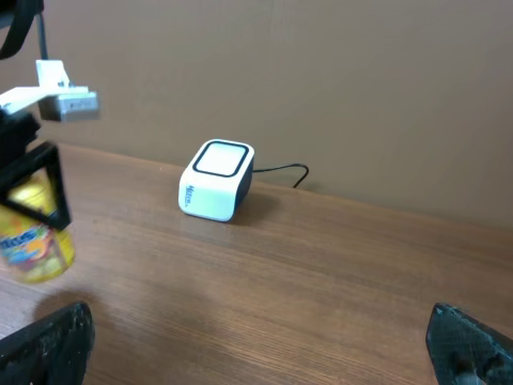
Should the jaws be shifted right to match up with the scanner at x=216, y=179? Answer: No.
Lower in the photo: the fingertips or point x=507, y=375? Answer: In the photo, point x=507, y=375 appears lower than the fingertips.
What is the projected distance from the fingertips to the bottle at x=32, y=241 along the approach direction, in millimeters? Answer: 177 mm or so.
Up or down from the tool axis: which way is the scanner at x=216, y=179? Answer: Move down.
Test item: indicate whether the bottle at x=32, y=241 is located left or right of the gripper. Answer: Left, I think.
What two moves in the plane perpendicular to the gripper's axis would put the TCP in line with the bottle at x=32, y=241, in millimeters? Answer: It's 196 mm to the left and 90 mm down in the gripper's frame.
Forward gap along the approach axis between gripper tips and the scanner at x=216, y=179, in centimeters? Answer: 39.4 cm from the fingertips.
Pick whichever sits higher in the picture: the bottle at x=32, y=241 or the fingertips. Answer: The bottle at x=32, y=241 is higher in the picture.
